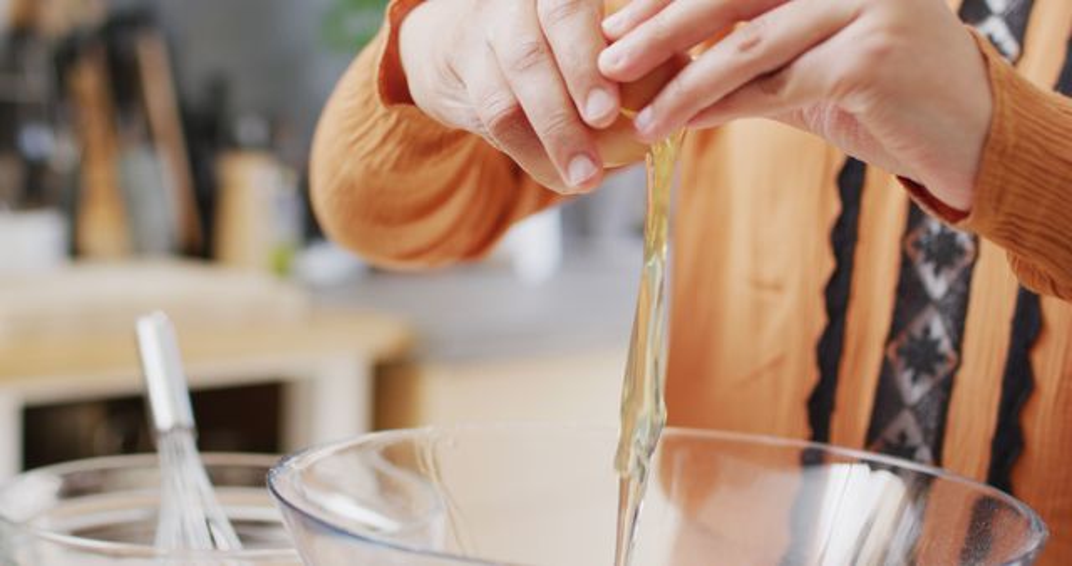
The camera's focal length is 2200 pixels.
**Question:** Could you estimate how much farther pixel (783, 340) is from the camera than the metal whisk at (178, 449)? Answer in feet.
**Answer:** 1.3 ft

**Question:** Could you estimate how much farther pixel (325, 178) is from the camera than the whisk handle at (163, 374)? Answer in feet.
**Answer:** 1.6 ft

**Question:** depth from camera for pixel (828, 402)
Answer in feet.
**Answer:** 6.7 ft

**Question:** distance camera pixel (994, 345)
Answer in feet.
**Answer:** 6.3 ft

